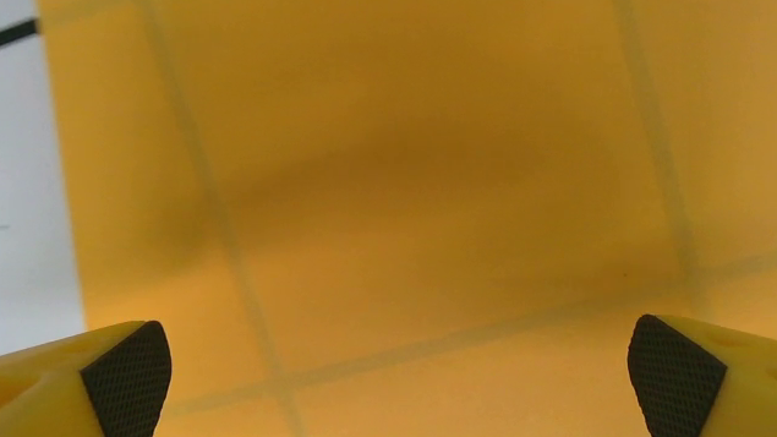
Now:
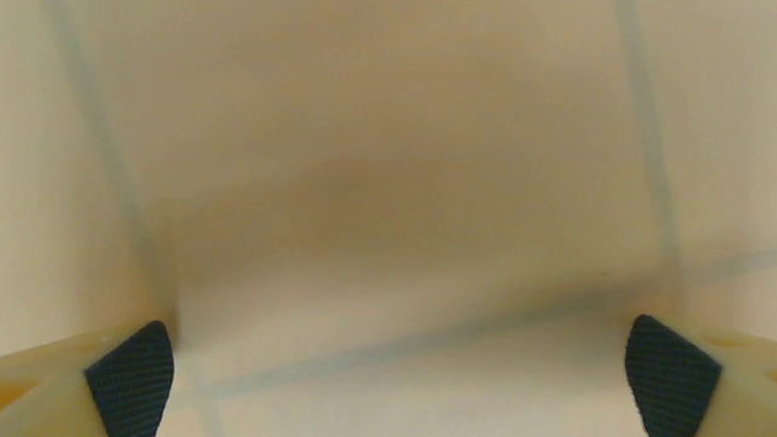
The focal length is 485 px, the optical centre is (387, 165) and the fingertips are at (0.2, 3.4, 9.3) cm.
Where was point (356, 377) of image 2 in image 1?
[411, 369]
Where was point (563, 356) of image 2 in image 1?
[584, 356]
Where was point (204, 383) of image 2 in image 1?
[282, 373]
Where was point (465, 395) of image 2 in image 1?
[501, 390]
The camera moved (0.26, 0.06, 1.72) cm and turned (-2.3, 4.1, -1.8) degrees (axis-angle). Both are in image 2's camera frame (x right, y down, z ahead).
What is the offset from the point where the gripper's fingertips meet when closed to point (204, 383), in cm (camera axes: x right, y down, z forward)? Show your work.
Match in image 1: (282, 373)
Lens distortion: small
Corrected for the turn = (282, 373) rotated by (2.3, -4.1, 1.8) degrees = (241, 350)
Shift in x = 241 - 204 = 37 px
Pixels from centre = 241 - 387 = -146 px
Depth = (focal length · move right - pixels from centre · move ahead) / shift = (485 · 0.26 - (-146) · 1.72) / 37 = (126.1 - (-251.12)) / 37 = 377.22 / 37 = 10.2 cm
Right of the camera = (x - centre x) · depth / focal length = (204 - 387) · 10.2 / 485 = -3.8 cm
Down from the camera = (y - centre y) · depth / focal length = (383 - 165) · 10.2 / 485 = 4.6 cm
From the fingertips = (right, down, depth) - fingertips = (-3.8, 4.6, 10.2) - (0.2, 3.4, 9.3) = (-4.0, 1.2, 0.9) cm
Between the fingers? maybe
